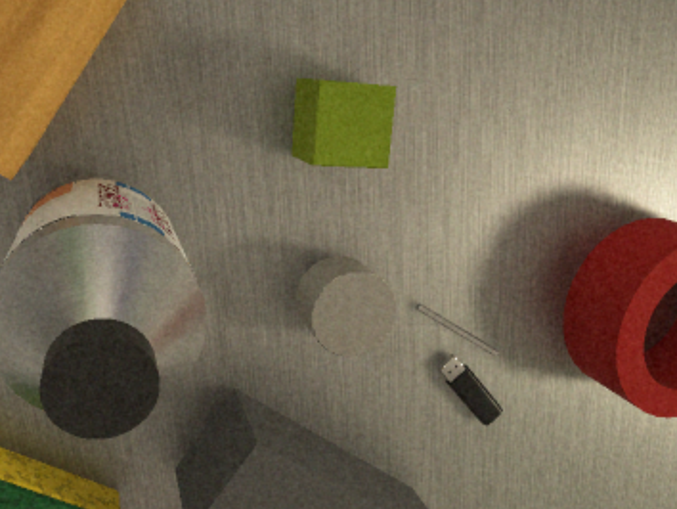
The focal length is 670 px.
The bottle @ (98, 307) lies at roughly 19.0 cm from the camera.
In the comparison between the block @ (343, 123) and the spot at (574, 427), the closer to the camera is the block @ (343, 123).
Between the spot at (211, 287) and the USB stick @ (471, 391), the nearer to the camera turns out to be the spot at (211, 287).
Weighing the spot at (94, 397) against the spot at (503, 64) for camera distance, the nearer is the spot at (94, 397).
